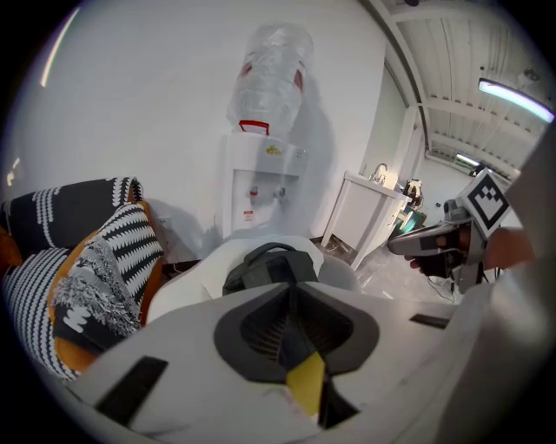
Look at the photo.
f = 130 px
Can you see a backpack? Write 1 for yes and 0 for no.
1
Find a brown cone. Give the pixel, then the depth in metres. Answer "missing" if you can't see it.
missing
